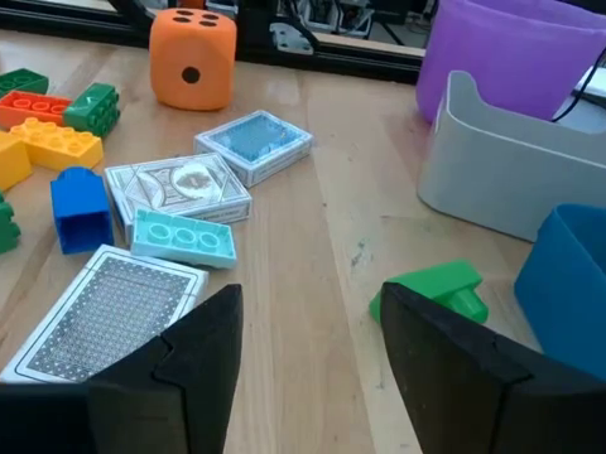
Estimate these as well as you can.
1. Is the gap between the gripper fingertips and the green brick near x=90, y=114 at most 200 mm, measured in a straight line?
No.
2. Could you check if the die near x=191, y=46 is to the left or right of the green brick near x=90, y=114 in this image?
right
3. Which way in the image should the gripper move, vertically, to close in on the die? Reply with up or down.
up
